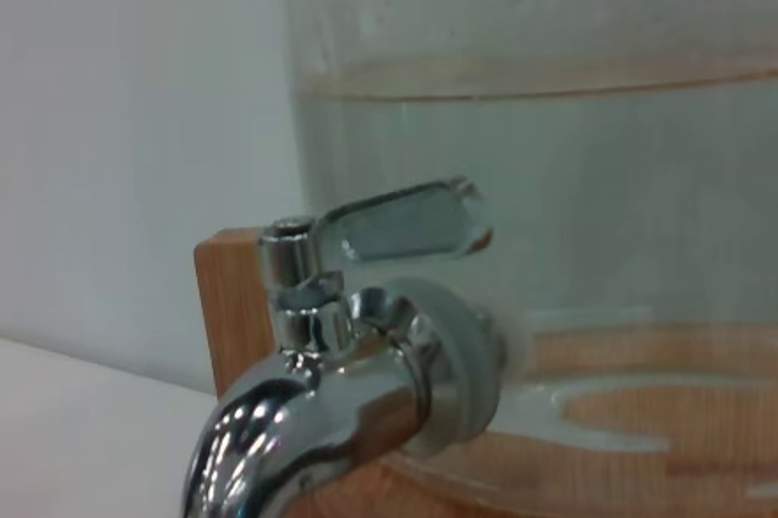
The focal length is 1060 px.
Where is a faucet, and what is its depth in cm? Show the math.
Location: (339, 374)
Opposite edges: (261, 361), (482, 431)
Apparent size = sqrt((482 - 261)^2 + (431 - 361)^2) = 232 px
Actual size: about 4.3 cm
Depth = focal length * actual size / apparent size = 1060 * 4.3 / 232 = 19.6 cm
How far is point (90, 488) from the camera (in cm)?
46.3
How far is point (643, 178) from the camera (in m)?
0.18
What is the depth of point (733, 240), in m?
0.19
